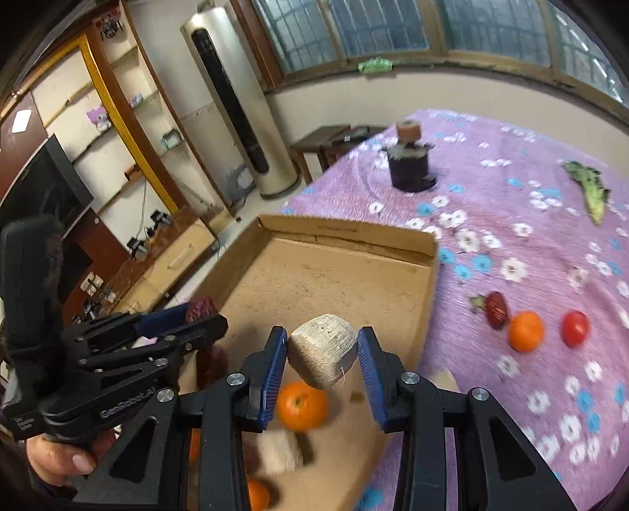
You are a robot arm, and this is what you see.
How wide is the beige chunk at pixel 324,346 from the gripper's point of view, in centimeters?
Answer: Around 3.8 centimeters across.
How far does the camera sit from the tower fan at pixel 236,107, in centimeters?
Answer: It's about 133.9 centimeters away.
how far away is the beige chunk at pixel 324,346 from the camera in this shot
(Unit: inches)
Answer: The beige chunk at pixel 324,346 sits about 4.3 inches away.
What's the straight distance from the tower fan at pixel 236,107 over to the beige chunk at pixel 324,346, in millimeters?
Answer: About 1799 millimeters apart.
